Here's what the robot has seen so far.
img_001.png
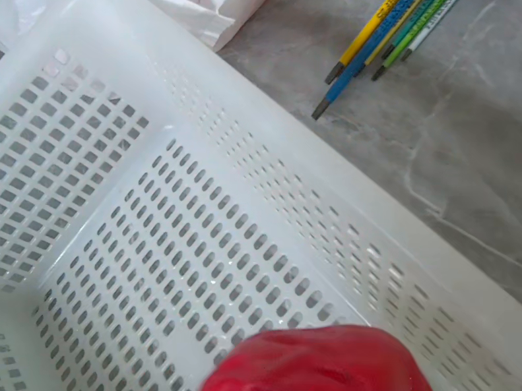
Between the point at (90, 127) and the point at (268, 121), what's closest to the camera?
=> point at (268, 121)
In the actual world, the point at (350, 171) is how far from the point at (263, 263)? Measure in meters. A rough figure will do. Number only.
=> 0.13
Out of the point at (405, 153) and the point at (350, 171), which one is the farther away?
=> point at (405, 153)
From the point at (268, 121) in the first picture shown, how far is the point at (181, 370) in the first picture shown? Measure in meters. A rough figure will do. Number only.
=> 0.17
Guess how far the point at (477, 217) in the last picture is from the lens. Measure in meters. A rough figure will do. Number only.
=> 0.24
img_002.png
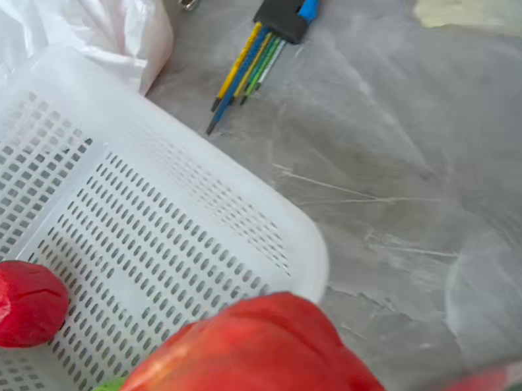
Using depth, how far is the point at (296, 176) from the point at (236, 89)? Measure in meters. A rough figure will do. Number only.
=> 0.11
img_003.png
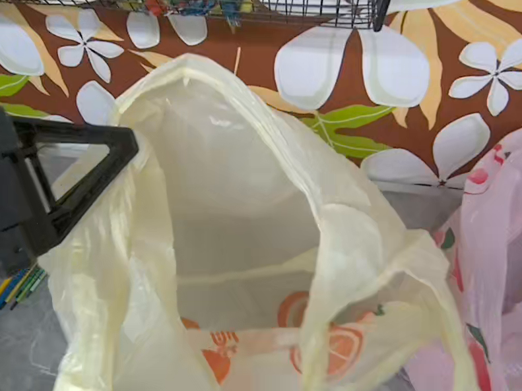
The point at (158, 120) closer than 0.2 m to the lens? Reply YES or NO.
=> NO
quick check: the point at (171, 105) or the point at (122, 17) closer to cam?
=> point at (171, 105)
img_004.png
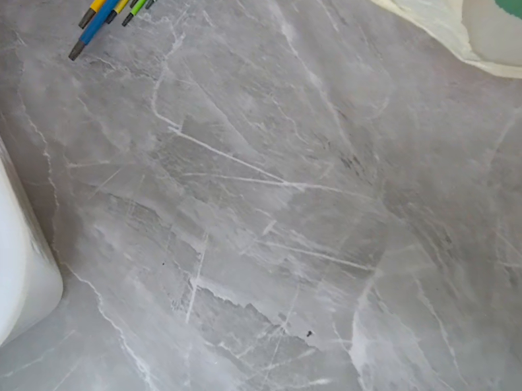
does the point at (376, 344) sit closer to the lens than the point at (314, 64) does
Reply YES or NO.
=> YES
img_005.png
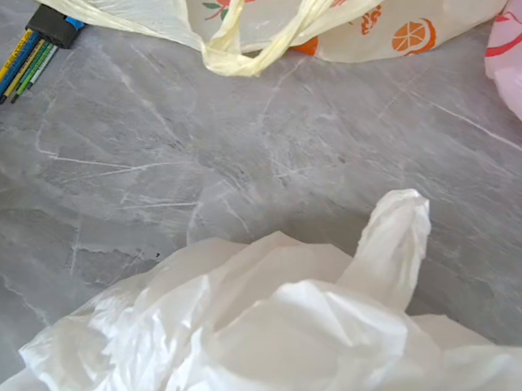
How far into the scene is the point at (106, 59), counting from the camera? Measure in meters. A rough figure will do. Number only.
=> 0.46
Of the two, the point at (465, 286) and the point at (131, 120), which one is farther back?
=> point at (131, 120)
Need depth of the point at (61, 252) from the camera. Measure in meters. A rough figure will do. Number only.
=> 0.36
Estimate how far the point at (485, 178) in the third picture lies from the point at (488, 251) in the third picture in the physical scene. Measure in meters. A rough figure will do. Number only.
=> 0.06
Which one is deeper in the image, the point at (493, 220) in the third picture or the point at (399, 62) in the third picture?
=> point at (399, 62) in the third picture
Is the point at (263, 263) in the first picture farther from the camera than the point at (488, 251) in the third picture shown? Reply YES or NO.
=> NO
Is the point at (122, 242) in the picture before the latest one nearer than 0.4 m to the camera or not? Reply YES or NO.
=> YES
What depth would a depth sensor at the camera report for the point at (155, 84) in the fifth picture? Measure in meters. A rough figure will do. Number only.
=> 0.43
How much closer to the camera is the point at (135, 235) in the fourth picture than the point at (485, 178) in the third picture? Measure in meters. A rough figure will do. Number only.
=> 0.14
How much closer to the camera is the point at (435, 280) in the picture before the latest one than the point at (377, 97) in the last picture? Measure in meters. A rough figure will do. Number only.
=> 0.14
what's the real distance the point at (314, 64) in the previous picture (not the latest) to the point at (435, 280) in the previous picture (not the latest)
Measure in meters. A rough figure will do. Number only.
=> 0.15
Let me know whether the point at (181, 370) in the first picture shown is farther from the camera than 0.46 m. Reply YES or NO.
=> NO
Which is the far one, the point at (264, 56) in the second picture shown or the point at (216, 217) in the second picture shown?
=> point at (264, 56) in the second picture shown
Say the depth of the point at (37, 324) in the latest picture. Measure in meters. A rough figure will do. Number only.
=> 0.33
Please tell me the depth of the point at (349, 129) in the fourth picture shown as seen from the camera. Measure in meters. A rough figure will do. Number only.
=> 0.28
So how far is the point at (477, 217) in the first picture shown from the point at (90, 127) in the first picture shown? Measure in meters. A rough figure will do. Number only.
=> 0.25
